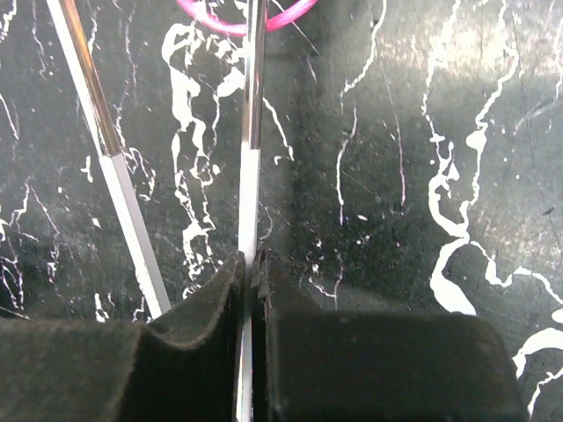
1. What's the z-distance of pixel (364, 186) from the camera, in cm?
17.7
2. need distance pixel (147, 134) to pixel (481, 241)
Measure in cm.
17.7
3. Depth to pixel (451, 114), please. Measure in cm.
15.7
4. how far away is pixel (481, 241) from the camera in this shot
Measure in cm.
16.5
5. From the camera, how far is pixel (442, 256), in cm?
17.2
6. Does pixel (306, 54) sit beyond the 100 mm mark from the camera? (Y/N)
Y
